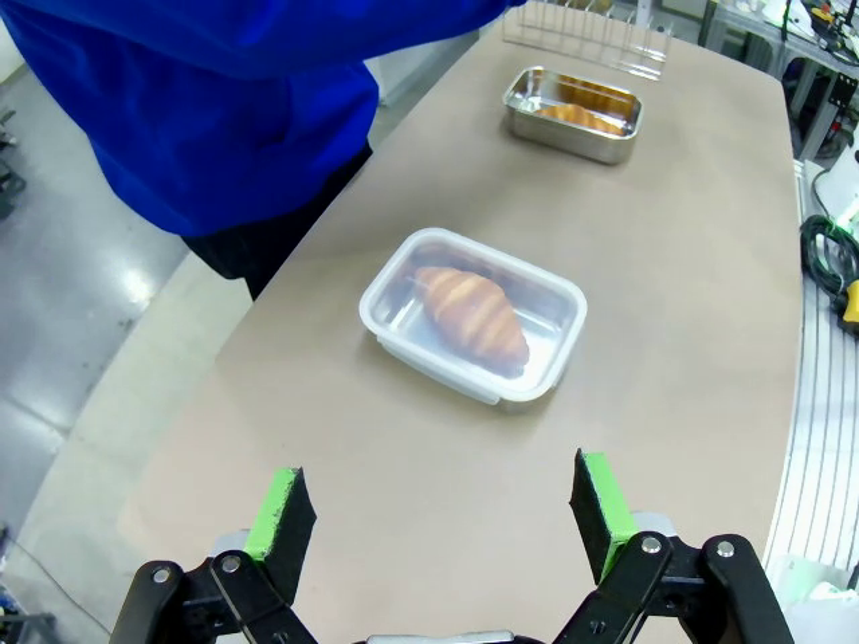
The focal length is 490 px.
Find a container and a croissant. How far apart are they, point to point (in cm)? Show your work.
Container: at (416, 314), depth ≈ 50.7 cm
Croissant: at (473, 314), depth ≈ 45.8 cm
Difference across the image ≈ 5.4 cm
Depth difference = 50.7 - 45.8 = 4.9 cm
Straight-line distance = √(difference across the image² + depth difference²) = √(5.4² + 4.9²) = 7.3 cm
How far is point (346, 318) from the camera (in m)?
0.510
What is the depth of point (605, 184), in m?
0.587
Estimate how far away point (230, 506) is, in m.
0.414
